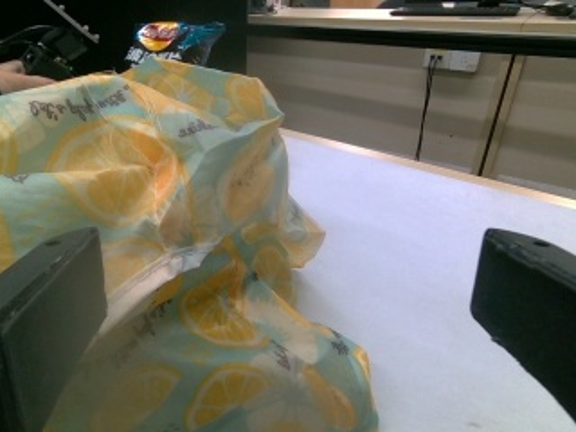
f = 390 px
> Tell me whether the spot at pixel x=393, y=60 is closer to the camera than the spot at pixel x=161, y=330. Return a boolean.
false
> please estimate depth for the spot at pixel x=198, y=189
Answer in a sentence.
The depth is 124 millimeters.
> How far is the spot at pixel x=441, y=404 from where the picture was taken? Tell me briefly.
Approximately 221 millimeters.
> Which is at a greater distance from the camera, the spot at pixel x=416, y=45 or the spot at pixel x=380, y=310? Answer in a sentence.
The spot at pixel x=416, y=45 is the more distant one.
> Roughly how far is the spot at pixel x=393, y=60 from the spot at pixel x=380, y=310 in the actual scene? Answer in a sentence.
I'd say 1373 millimeters.
> Estimate depth: the spot at pixel x=357, y=114. Tell me briefly.
Looks like 1636 millimeters.
> Please estimate how far the spot at pixel x=357, y=114 lies from the spot at pixel x=198, y=189. Answer in a sentence.
They're about 1597 millimeters apart.
> Measure the straight-line distance from the spot at pixel x=441, y=404 to the spot at pixel x=416, y=45. Tell me briefly.
roughly 1101 millimeters
